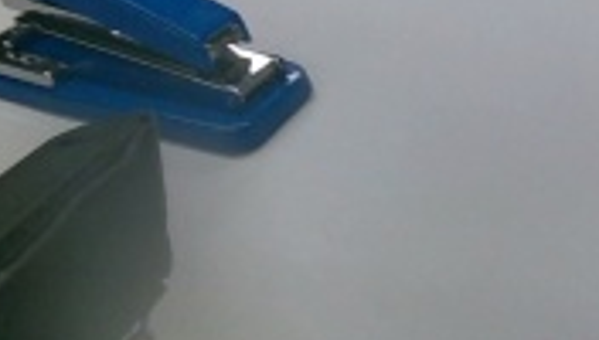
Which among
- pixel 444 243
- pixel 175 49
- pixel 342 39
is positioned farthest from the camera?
pixel 342 39

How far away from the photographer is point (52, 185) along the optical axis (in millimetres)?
78

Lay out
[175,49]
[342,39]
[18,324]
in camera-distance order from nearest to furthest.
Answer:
[18,324]
[175,49]
[342,39]

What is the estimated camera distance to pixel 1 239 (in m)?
0.07

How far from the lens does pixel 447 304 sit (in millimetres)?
200

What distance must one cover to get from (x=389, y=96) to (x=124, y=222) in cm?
20.5

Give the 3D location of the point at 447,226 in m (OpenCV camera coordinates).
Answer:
(0.045, 0.017, 0.223)

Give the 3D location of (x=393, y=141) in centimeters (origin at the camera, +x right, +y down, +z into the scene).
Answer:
(3.3, -1.0, 25.9)

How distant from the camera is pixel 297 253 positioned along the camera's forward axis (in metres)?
0.23

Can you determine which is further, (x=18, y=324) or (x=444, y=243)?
(x=444, y=243)

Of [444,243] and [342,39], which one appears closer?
[444,243]

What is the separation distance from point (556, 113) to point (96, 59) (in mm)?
173

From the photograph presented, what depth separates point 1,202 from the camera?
0.08 metres

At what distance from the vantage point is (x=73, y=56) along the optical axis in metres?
0.30

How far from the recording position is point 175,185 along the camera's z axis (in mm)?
258

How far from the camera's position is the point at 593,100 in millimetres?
259

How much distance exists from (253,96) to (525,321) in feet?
0.42

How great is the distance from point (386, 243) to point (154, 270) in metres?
0.14

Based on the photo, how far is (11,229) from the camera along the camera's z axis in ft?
0.23

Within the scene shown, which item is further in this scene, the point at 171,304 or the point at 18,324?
the point at 171,304

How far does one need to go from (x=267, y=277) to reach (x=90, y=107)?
0.361 ft

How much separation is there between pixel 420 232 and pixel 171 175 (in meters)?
0.09

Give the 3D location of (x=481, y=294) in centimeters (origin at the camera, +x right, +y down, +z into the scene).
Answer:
(5.0, 3.4, 20.1)
